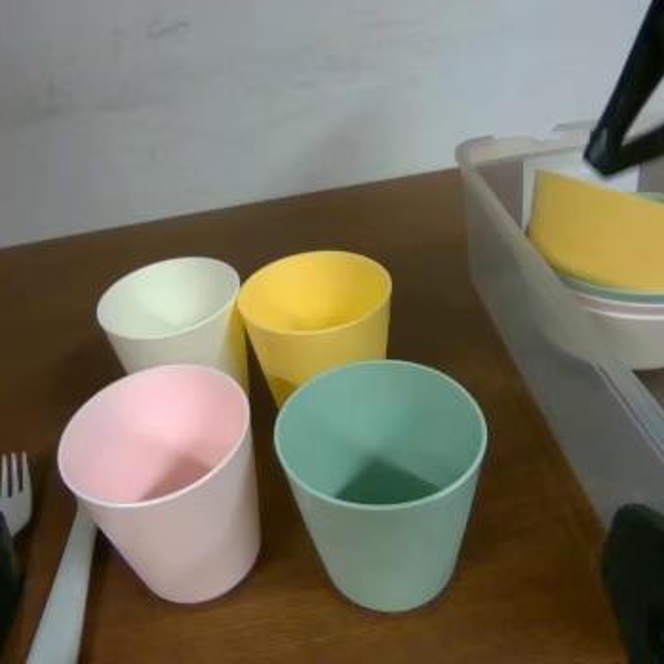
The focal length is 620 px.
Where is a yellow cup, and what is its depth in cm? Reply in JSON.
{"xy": [318, 295], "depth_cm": 34.6}
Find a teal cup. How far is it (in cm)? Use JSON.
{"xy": [381, 423], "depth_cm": 26.8}
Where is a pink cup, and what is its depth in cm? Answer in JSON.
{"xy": [156, 470], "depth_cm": 28.7}
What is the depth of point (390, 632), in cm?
24.9
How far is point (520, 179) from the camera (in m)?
0.415
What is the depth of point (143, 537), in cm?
22.5
